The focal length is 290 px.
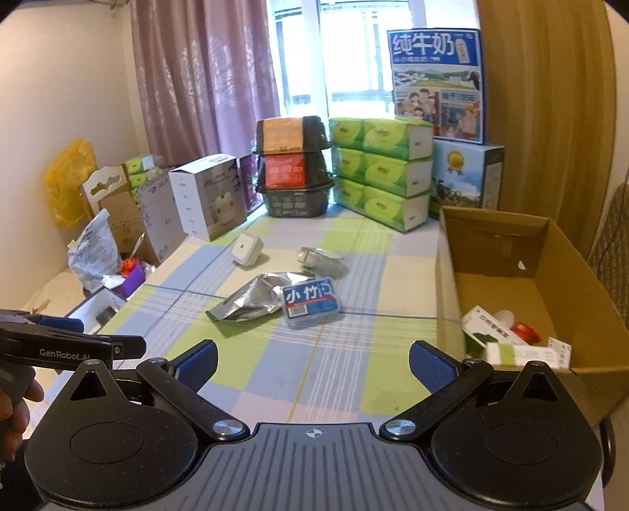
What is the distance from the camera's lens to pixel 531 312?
39.0cm

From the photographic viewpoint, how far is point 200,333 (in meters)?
0.444

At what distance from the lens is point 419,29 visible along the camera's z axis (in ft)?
1.513

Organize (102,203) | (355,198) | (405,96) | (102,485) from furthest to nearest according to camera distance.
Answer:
(102,203) > (355,198) > (405,96) > (102,485)

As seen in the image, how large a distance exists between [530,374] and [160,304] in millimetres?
573

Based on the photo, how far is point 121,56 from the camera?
1.346 meters

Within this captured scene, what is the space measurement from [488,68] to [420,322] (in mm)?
667

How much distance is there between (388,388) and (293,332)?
0.166 metres

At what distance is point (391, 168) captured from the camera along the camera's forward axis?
593 mm

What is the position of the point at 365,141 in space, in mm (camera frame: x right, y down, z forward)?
(119, -302, 621)

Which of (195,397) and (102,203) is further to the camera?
(102,203)

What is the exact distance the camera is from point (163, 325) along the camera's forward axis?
1.522ft

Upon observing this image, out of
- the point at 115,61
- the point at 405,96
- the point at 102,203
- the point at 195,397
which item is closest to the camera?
the point at 195,397

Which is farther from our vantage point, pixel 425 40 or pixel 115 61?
pixel 115 61

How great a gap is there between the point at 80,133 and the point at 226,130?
97.8 cm

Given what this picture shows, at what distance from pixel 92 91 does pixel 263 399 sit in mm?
2104

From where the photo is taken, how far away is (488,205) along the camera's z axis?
1.944ft

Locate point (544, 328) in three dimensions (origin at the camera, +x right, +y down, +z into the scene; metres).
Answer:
(0.367, 0.087, 0.357)

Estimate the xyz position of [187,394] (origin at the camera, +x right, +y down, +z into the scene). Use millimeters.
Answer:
(-33, 32, 69)

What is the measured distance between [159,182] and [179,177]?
76.8 cm

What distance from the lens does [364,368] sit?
363 millimetres

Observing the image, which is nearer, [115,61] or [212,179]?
[212,179]

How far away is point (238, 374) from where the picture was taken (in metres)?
0.371
